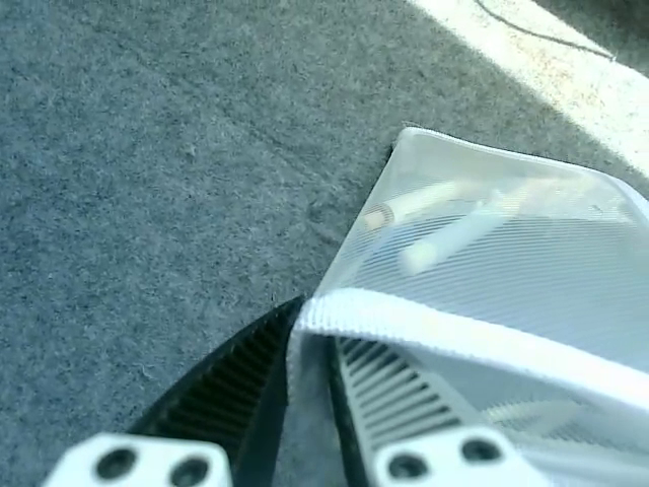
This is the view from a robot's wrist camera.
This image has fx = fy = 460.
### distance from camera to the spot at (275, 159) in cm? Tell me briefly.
27.6 centimeters, roughly.

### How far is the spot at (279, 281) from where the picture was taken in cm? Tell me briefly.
The camera is 26.6 centimeters from the spot at (279, 281).

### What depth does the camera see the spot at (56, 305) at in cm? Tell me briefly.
Roughly 25.5 centimeters.

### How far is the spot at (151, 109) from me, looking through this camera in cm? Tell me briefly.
I'd say 27.4 centimeters.

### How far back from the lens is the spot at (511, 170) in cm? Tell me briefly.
I'd say 27.3 centimeters.

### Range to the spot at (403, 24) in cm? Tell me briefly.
The camera is 29.3 centimeters from the spot at (403, 24).

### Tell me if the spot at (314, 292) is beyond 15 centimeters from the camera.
Yes.

